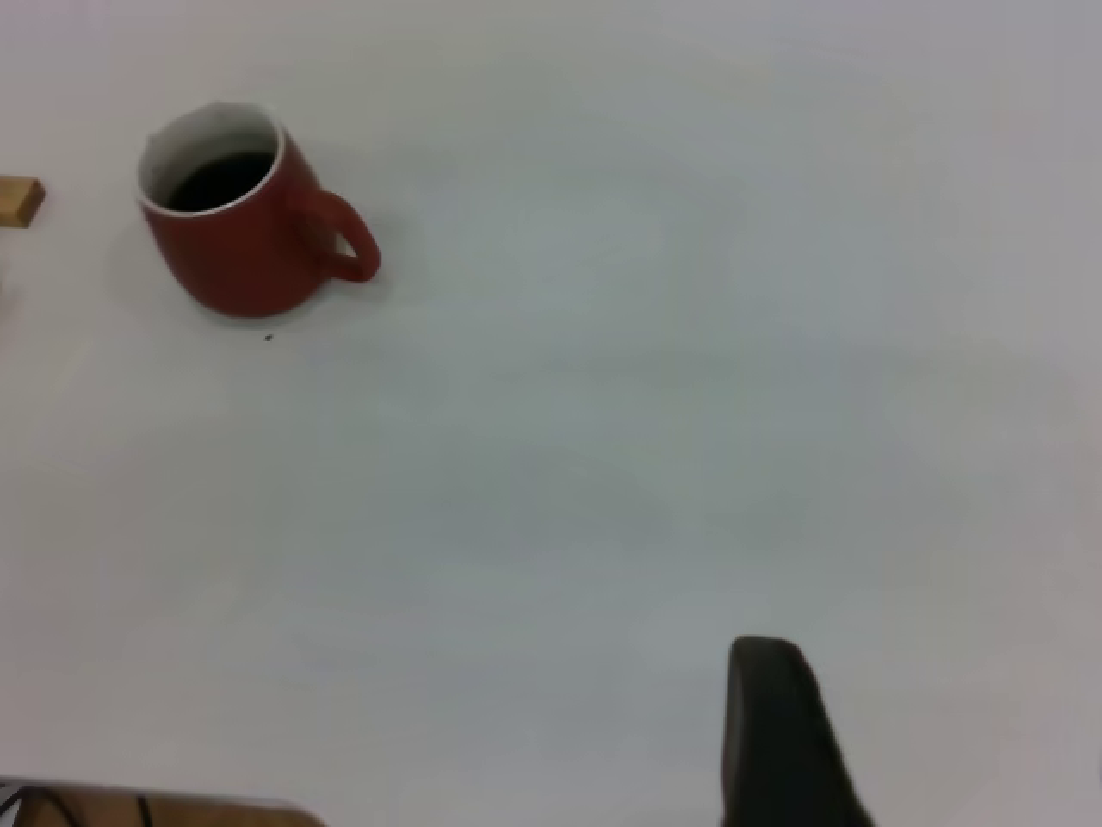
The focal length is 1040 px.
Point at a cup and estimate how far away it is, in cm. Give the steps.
Position in the image: (241, 233)
Edge pixels: (199, 109), (297, 306)
Apparent span = sqrt((297 - 199)^2 + (306 - 109)^2) = 220 px
Physical span ≈ 11.5 cm
Distance = focal length * physical span / apparent span = 1040 * 11.5 / 220 = 54.4 cm
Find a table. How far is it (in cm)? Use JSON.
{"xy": [689, 398], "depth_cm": 54.7}
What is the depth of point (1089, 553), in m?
0.49
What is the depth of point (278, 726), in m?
0.48
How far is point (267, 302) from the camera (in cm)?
58.2
